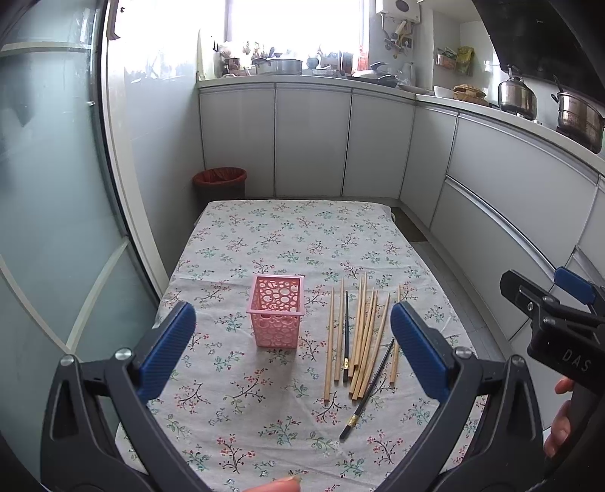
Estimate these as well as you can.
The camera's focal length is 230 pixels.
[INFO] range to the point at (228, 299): 16.9 in
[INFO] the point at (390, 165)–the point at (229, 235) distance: 43.0 in
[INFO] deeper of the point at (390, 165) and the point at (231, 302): The point at (390, 165)
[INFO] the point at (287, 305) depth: 15.0 in
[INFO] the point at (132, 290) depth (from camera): 14.9 in
